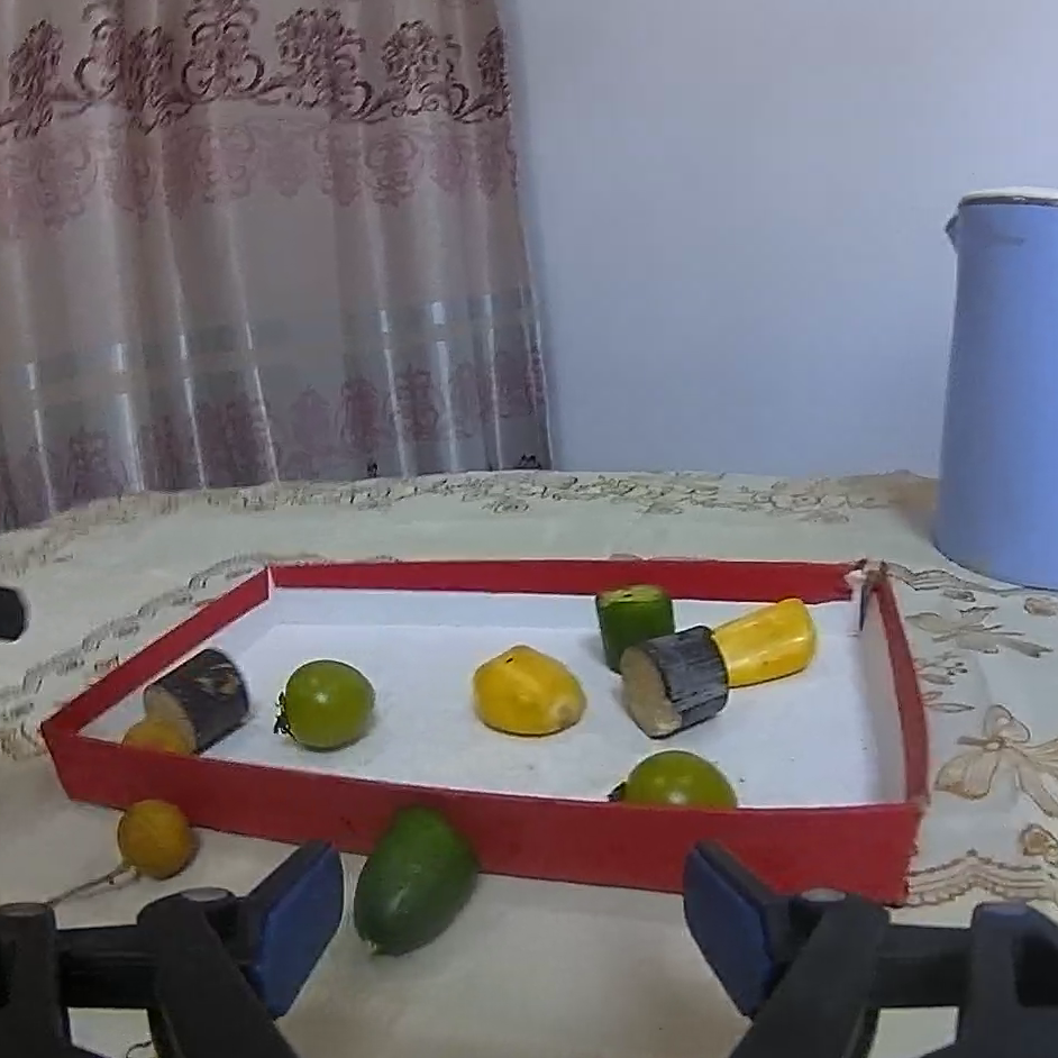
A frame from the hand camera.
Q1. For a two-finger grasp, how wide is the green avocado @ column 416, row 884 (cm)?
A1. 2.9 cm

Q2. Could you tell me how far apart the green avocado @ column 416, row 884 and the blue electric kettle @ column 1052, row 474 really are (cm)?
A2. 40.8 cm

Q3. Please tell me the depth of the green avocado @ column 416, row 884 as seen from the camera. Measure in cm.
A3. 21.9 cm

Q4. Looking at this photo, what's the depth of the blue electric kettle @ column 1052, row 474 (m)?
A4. 0.394 m

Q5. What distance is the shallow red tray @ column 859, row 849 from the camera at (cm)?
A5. 20.8 cm

